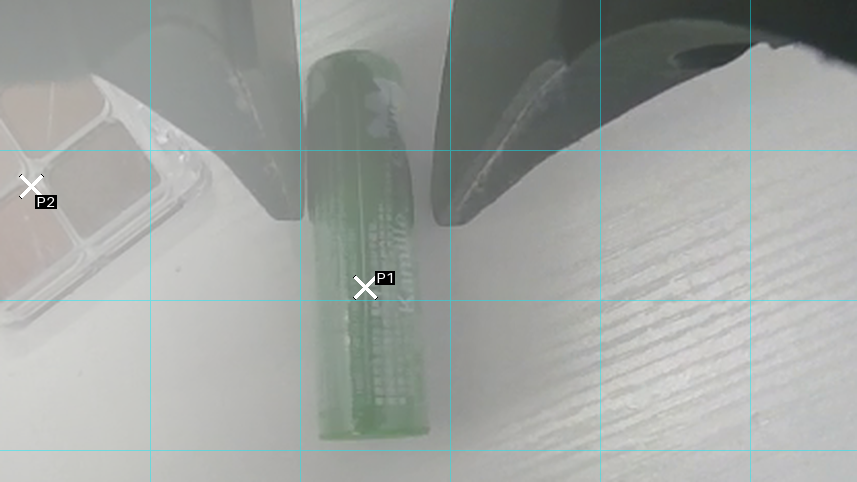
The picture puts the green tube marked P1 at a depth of 0.131 m.
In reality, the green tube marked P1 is 0.017 m wide.
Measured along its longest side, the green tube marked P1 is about 0.066 m.
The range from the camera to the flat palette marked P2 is 0.158 m.
